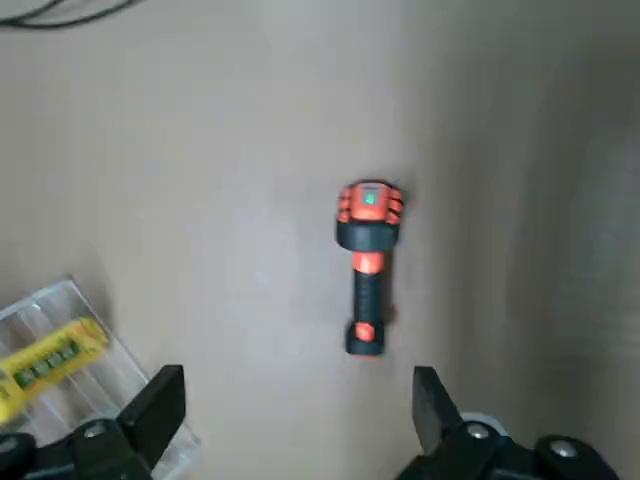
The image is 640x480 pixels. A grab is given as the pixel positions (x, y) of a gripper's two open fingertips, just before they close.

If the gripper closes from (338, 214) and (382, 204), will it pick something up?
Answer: No

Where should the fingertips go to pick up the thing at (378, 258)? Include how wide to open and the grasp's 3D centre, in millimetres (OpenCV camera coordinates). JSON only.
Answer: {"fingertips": [[344, 269], [390, 274]], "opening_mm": 53, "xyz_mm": [53, 31, 451]}

